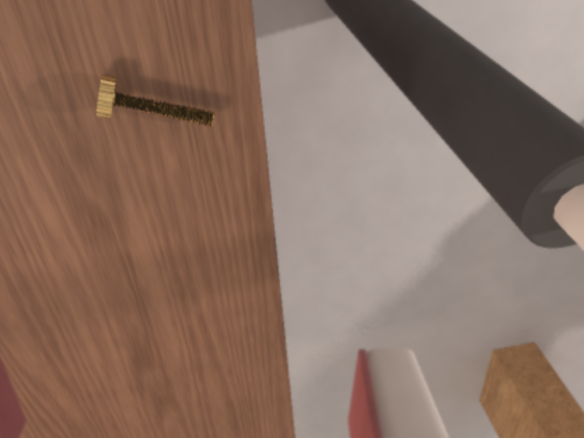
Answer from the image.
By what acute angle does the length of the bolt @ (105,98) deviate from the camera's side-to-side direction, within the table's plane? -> 18 deg
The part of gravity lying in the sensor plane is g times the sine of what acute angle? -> 38 deg
